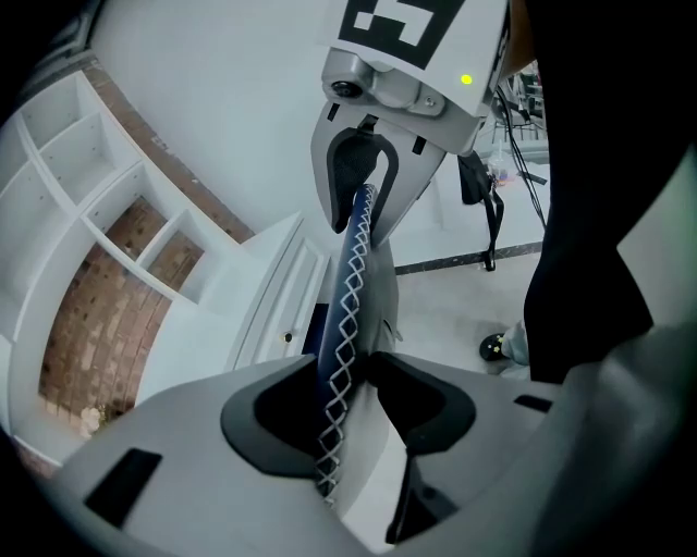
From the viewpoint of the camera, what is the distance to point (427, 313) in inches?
33.78

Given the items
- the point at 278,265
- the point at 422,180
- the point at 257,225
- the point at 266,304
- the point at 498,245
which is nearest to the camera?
the point at 422,180

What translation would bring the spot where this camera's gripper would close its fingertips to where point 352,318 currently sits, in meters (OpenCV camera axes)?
(-0.005, -0.030, -0.023)

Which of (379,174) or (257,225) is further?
(257,225)

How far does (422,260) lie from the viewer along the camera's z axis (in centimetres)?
94.5

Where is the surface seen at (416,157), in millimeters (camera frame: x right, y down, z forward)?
(45, -76, 87)

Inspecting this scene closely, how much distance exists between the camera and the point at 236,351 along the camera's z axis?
0.781ft

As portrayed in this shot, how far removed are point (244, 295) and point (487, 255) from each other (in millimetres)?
1108

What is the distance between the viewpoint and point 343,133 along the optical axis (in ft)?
0.330

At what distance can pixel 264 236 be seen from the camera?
0.481m

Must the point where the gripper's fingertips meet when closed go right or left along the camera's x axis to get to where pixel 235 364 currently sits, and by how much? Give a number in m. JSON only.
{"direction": "left", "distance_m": 0.197}

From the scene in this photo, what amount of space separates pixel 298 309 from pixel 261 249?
19.4 cm

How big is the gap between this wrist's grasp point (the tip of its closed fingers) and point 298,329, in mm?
292

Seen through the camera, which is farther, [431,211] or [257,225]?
[257,225]

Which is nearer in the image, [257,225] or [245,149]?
[245,149]

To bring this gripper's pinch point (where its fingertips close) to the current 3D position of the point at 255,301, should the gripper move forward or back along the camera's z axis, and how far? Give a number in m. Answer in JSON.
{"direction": "forward", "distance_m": 0.178}

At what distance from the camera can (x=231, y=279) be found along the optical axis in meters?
0.415

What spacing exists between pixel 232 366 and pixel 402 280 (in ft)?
3.363

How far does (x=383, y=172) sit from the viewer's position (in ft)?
1.899

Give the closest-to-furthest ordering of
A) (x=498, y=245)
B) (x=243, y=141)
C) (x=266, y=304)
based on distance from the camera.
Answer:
(x=266, y=304)
(x=243, y=141)
(x=498, y=245)

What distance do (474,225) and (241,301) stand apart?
964mm

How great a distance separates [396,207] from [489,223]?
2.718 feet

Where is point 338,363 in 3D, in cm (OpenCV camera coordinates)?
(-0.4, 4.4, 7.5)

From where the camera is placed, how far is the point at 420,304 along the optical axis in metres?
0.911

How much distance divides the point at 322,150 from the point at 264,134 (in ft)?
2.237

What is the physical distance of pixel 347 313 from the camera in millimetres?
88

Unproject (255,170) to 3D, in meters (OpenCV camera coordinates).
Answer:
(-0.429, -0.500, 0.641)
